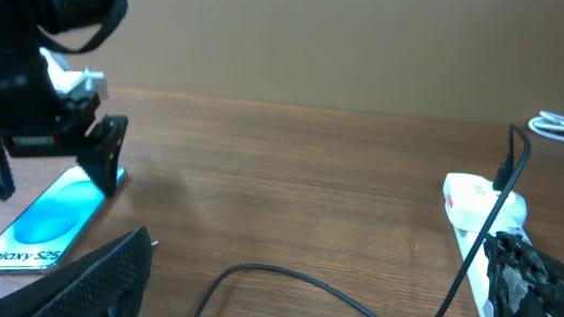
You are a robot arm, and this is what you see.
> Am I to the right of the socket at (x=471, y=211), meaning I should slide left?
No
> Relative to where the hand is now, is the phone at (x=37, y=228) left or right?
left
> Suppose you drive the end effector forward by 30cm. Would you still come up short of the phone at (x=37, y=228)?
No
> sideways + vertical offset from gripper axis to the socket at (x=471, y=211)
Right: 14.0cm, down: 14.3cm
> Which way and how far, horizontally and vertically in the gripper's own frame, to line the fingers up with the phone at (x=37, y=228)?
Left: 26.7cm, down: 15.6cm
